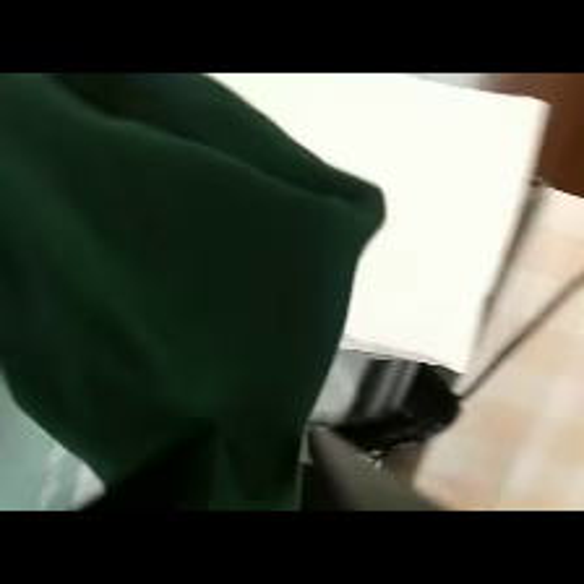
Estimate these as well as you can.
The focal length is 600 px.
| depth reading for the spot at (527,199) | 45.4 cm |
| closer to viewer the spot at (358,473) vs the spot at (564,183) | the spot at (358,473) |
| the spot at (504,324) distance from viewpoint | 47.7 cm |
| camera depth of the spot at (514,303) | 47.3 cm |
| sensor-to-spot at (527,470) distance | 50.9 cm |
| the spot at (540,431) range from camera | 50.2 cm |
